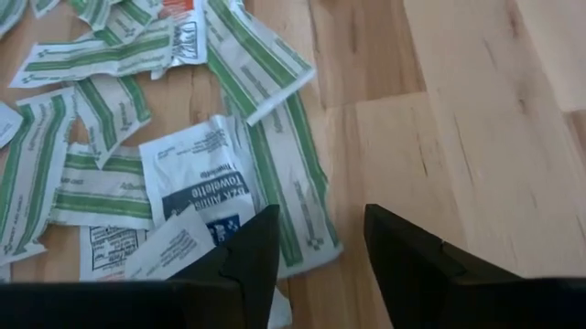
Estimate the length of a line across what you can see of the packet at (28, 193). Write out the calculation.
Physical size ≈ 8.6 cm
Edges: (15, 261), (49, 92)
Size in pixels = √((49 - 15)² + (261 - 92)²) = 172 px
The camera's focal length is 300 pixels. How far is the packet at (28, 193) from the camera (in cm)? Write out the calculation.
Distance from the camera = focal length × physical size / size in pixels = 300 × 8.6 / 172 = 15.0 cm
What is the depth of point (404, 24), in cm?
13.0
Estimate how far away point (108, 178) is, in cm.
13.6
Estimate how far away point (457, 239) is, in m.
0.103
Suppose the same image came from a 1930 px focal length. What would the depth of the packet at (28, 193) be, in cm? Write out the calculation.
Distance from the camera = focal length × physical size / size in pixels = 1930 × 8.6 / 172 = 96.5 cm
